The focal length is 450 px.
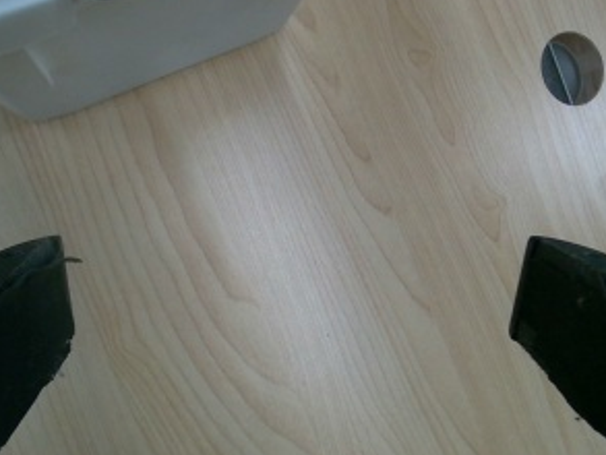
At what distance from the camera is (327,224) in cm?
26.4

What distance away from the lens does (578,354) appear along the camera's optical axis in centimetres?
7.9

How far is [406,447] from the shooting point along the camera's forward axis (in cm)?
27.7

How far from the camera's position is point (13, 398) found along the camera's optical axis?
6.6 centimetres

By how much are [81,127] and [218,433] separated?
18.1 centimetres

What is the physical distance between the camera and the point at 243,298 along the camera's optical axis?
24.9 centimetres

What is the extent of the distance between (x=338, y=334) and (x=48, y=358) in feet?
0.67

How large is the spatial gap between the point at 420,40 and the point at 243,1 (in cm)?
14.3

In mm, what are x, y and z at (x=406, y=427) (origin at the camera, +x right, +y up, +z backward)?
(61, -119, -277)

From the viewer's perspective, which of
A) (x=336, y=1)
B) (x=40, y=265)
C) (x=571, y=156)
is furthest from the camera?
(x=571, y=156)

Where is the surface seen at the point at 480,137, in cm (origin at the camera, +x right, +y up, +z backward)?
(11.1, 5.7, -29.6)

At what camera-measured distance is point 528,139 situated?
30.6 cm

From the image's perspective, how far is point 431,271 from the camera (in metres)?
0.28

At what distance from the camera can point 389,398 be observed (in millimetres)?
274

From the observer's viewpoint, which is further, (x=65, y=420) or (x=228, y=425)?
(x=228, y=425)

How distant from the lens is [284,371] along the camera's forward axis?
0.837ft

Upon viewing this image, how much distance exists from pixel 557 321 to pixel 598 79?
31.0 centimetres

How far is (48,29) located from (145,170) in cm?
12.2

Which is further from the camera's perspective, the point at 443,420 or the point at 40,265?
the point at 443,420

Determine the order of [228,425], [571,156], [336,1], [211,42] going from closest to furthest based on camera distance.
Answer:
[211,42] < [228,425] < [336,1] < [571,156]

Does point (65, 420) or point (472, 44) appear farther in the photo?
point (472, 44)

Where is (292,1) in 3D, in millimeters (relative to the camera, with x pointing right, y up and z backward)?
(-5, 106, -210)

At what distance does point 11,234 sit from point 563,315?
9.17 inches
